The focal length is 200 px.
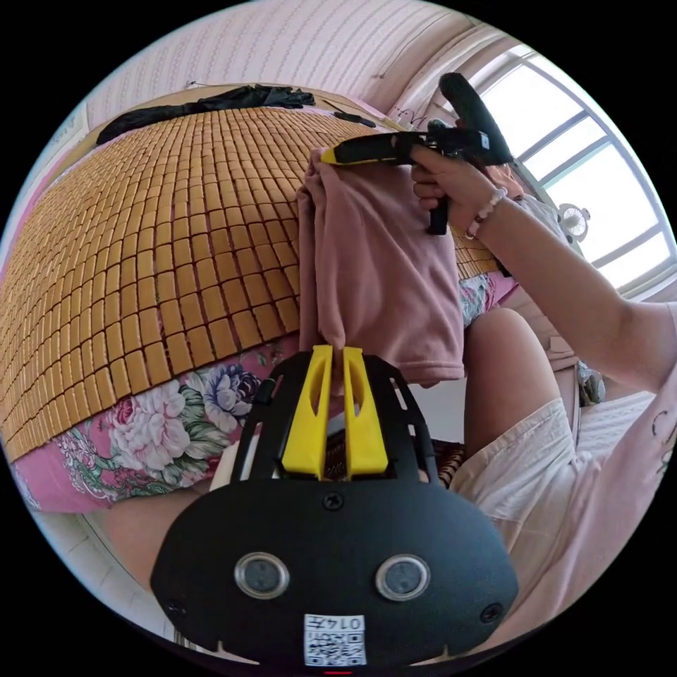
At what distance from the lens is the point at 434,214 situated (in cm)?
18.2

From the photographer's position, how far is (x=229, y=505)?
0.04m

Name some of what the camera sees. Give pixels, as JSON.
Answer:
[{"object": "pink long sleeve", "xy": [374, 269]}]

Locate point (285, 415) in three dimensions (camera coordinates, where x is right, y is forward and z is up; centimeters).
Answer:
(-2.3, 7.6, -2.8)

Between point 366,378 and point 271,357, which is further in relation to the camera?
point 271,357

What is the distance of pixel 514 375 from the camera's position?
262 millimetres

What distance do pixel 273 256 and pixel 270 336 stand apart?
3.33 inches

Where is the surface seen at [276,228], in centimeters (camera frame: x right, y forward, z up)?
(-7.1, 19.0, 12.9)

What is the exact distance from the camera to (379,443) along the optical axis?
6.7 cm

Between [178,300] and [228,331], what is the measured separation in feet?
0.19

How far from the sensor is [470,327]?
35.5 centimetres

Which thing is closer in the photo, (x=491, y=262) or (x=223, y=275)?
(x=223, y=275)

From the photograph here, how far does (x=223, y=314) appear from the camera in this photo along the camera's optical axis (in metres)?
0.15

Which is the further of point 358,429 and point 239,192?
point 239,192

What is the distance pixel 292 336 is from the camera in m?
0.18

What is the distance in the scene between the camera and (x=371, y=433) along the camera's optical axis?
71 millimetres

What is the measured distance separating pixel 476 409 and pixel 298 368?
0.34 meters
